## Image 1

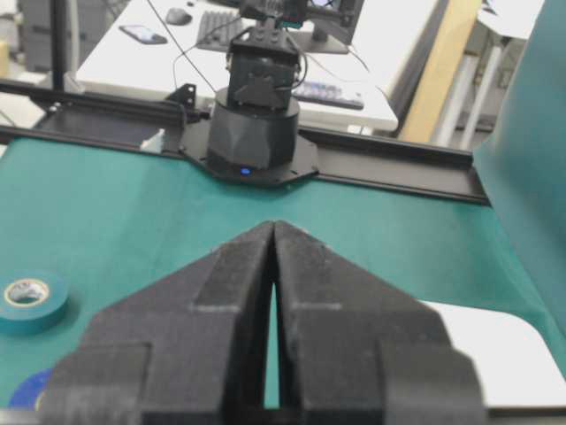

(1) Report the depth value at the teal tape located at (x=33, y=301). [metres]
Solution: 0.511 meters
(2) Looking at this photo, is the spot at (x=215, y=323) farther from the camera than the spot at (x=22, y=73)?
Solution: nope
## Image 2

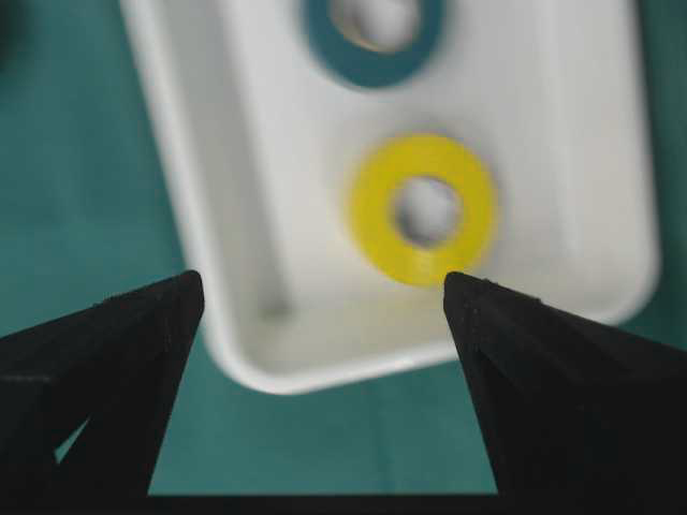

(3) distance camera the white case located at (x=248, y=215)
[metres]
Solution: 0.339 meters
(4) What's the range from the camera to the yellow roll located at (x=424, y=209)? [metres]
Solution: 0.349 meters
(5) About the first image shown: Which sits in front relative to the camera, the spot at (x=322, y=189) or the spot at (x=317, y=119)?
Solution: the spot at (x=322, y=189)
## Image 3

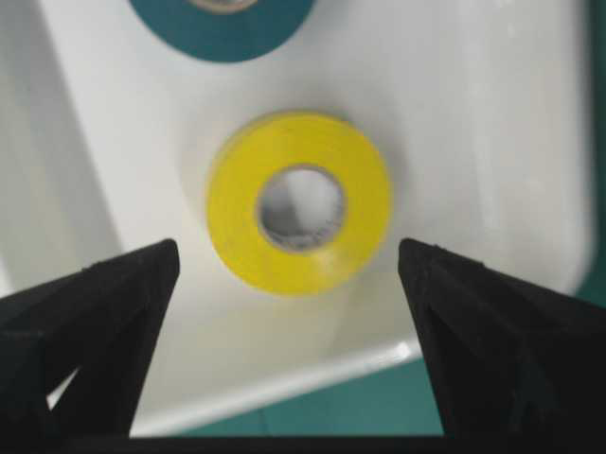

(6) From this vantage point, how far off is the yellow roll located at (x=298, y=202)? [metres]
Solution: 0.249 meters
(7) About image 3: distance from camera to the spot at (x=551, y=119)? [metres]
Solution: 0.231 meters
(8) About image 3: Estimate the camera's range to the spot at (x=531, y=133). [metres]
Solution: 0.243 meters
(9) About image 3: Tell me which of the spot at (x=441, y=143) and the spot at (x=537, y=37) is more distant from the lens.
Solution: the spot at (x=441, y=143)
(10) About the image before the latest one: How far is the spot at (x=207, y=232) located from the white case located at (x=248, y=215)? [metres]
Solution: 0.034 meters
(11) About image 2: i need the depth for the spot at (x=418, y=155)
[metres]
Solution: 0.334 meters
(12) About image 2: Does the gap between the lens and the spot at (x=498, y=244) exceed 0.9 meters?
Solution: nope
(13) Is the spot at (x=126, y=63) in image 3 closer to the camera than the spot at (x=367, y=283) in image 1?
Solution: nope
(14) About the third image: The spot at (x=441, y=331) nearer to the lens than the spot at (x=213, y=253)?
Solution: yep
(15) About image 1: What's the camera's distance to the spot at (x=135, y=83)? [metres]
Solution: 1.017 meters
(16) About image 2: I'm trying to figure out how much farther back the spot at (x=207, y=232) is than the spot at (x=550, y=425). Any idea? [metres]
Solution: 0.200 meters
